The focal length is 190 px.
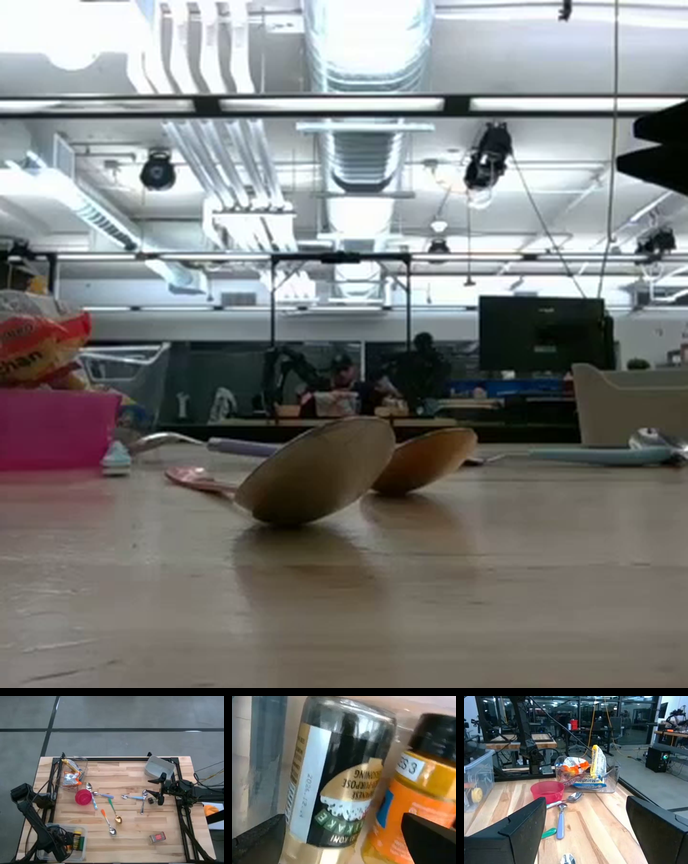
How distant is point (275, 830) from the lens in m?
0.09

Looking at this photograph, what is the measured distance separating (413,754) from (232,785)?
17.9 cm

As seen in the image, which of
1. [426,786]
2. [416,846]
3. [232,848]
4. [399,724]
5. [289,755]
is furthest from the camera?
[289,755]

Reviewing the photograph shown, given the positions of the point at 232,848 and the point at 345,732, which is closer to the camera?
the point at 232,848

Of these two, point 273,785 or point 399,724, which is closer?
point 399,724

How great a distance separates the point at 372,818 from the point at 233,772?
0.484 feet

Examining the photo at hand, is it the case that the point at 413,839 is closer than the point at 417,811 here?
Yes

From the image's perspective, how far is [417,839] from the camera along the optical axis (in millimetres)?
91

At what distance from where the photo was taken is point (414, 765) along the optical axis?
116 mm

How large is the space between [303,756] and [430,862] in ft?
0.27

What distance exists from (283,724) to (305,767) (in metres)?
0.08

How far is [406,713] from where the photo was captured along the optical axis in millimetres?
146

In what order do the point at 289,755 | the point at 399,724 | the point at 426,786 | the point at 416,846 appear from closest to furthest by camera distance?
1. the point at 416,846
2. the point at 426,786
3. the point at 399,724
4. the point at 289,755

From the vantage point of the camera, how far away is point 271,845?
0.08 m

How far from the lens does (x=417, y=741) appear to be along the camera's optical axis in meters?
0.12

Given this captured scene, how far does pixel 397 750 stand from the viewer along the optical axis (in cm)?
15.3

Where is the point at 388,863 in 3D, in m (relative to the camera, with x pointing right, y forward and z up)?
(0.031, 0.132, -0.059)

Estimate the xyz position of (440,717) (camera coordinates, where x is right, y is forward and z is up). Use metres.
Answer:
(0.053, 0.110, 0.034)

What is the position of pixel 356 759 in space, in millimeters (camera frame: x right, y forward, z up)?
(7, 105, 11)

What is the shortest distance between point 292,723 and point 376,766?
0.09 metres

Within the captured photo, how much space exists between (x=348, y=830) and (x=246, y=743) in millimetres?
131

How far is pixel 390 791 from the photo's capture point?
130mm

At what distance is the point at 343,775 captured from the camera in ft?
0.35
